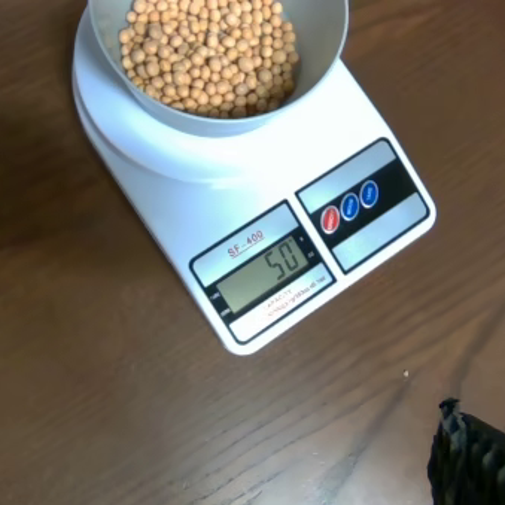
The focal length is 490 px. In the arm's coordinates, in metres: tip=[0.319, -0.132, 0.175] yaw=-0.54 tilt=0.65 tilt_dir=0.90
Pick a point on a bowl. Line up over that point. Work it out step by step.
Bowl: at (316, 54)
Spot straight below the gripper: (175, 387)
Offset right in the image ≈ 0.065 m
Offset up in the image ≈ 0.166 m
Image right, in the arm's axes = (cos(yaw), sin(yaw)) = (cos(-0.54), sin(-0.54)) = (0.858, -0.514)
Image up, in the arm's axes = (-sin(yaw), cos(yaw)) = (0.514, 0.858)
Move = offset right · image right + offset up · image up = 0.065 · (0.858, -0.514) + 0.166 · (0.514, 0.858) = (0.141, 0.109) m
Goal = tip + move = (0.319, -0.132) + (0.141, 0.109) = (0.460, -0.023) m
Distance to move = √(0.141² + 0.109²) = 0.178 m
Lined up to begin with (within 0.02 m)? 0.178 ≥ 0.02, so no
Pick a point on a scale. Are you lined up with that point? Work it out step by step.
Scale: at (280, 207)
Spot straight below the gripper: (175, 387)
Offset right in the image ≈ 0.056 m
Offset up in the image ≈ 0.100 m
Image right, in the arm's axes = (cos(yaw), sin(yaw)) = (cos(-0.54), sin(-0.54)) = (0.858, -0.514)
Image up, in the arm's axes = (-sin(yaw), cos(yaw)) = (0.514, 0.858)
Move = offset right · image right + offset up · image up = 0.056 · (0.858, -0.514) + 0.100 · (0.514, 0.858) = (0.099, 0.057) m
Goal = tip + move = (0.319, -0.132) + (0.099, 0.057) = (0.418, -0.075) m
Distance to move = √(0.099² + 0.057²) = 0.114 m
Lined up (within 0.02 m)? 0.114 ≥ 0.02, so no
